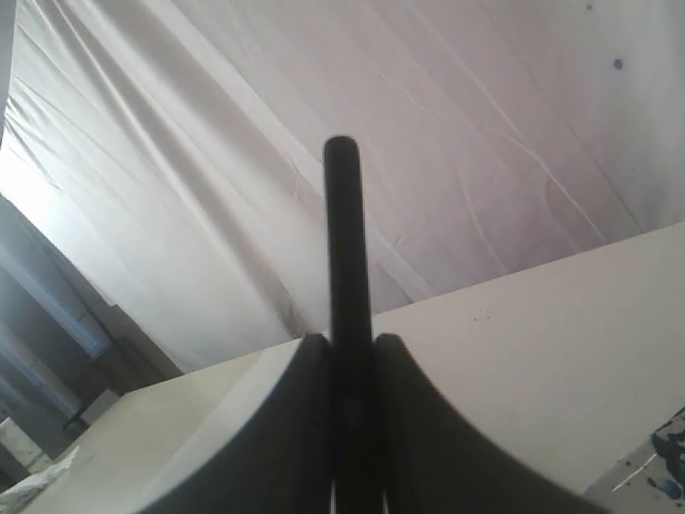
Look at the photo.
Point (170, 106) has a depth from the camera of 100.8cm.
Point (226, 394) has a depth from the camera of 110.0cm.
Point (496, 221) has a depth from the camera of 72.9cm.
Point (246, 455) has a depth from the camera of 7.3cm.
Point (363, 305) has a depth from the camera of 11.0cm.
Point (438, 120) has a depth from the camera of 68.9cm.
